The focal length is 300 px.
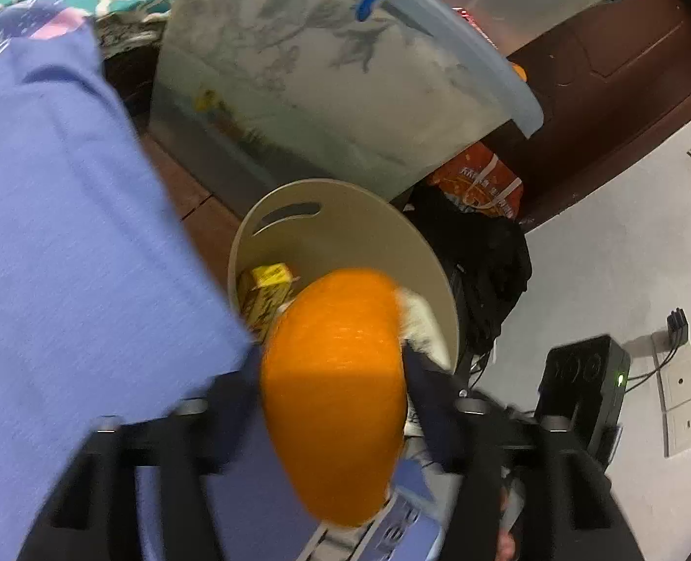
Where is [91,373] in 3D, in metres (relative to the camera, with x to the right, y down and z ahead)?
(-0.102, 0.038, 0.085)

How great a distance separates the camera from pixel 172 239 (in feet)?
0.428

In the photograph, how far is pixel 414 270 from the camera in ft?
1.003

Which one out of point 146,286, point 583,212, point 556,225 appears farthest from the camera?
point 556,225

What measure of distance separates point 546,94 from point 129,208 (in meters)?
1.231

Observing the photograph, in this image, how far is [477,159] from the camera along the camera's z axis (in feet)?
2.803

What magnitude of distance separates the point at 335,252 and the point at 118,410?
261 mm

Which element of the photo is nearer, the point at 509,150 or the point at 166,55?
the point at 166,55

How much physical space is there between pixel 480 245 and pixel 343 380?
2.318 ft

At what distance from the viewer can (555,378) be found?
0.632 feet

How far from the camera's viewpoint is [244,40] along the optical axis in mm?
218

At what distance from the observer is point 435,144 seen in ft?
0.831

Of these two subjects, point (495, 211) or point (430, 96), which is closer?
point (430, 96)

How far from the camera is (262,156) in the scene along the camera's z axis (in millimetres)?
322

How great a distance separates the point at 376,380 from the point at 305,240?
0.226 meters

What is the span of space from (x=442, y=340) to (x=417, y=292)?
59 millimetres

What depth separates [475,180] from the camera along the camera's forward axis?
2.926ft

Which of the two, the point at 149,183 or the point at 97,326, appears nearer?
the point at 97,326

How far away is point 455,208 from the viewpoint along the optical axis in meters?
0.784

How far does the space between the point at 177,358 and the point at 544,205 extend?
3.715 feet

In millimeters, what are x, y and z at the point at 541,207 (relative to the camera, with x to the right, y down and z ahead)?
(700, -255, 887)

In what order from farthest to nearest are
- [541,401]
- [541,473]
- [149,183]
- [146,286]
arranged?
[541,401] > [149,183] > [146,286] > [541,473]

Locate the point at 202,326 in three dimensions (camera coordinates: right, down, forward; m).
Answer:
(-0.063, 0.020, 0.120)
